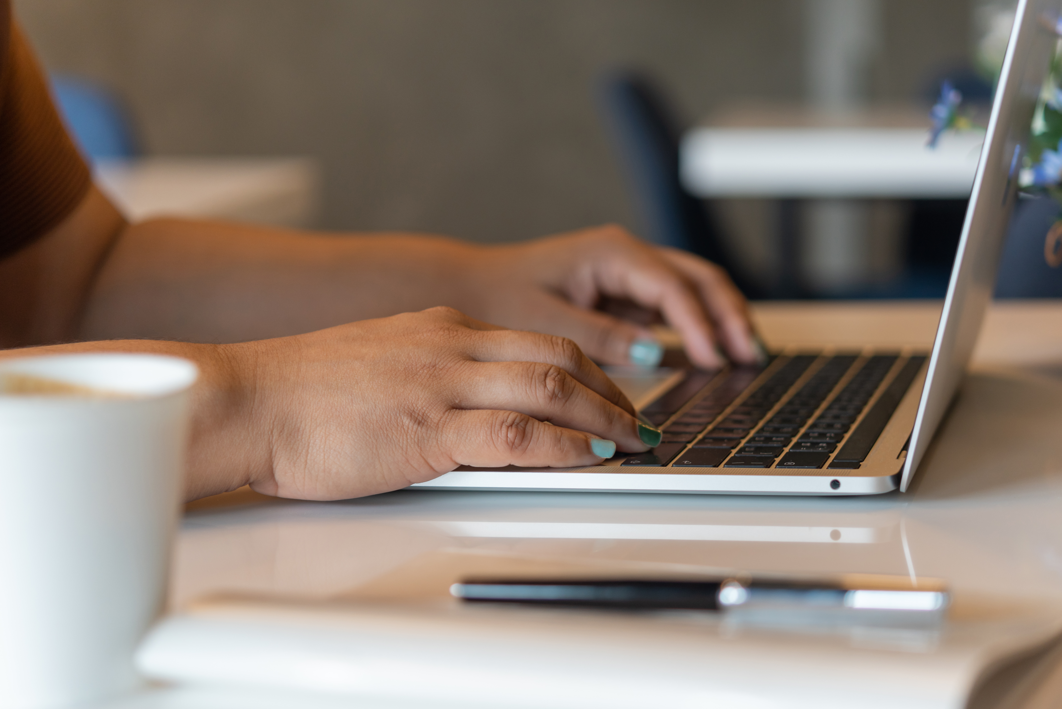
Q1. Estimate how far from the lens the laptop keyboard seen at x=778, y=414 is. Answer in a sentence.
A1. Seen from the camera, the laptop keyboard seen at x=778, y=414 lies at a depth of 29.9 inches.

Q2. Next, the distance between the black pen seen at x=718, y=595 and the laptop keyboard seen at x=778, y=414. Answer in a sentence.
A2. The distance of the black pen seen at x=718, y=595 from the laptop keyboard seen at x=778, y=414 is about 9.0 inches.

Q3. What's the camera depth reading for the black pen seen at x=718, y=595? Answer in a sentence.
A3. The black pen seen at x=718, y=595 sits 21.3 inches from the camera.

Q4. Ranking point x=1060, y=600 and point x=705, y=351 by distance from the camera, which comes out farther? Answer in a sentence.
A4. Looking at point x=1060, y=600 and point x=705, y=351, the one further back is point x=705, y=351.

Q5. I'd like the distance from the camera to point x=170, y=446. Answer in a sentence.
A5. Point x=170, y=446 is at a depth of 20.2 inches.

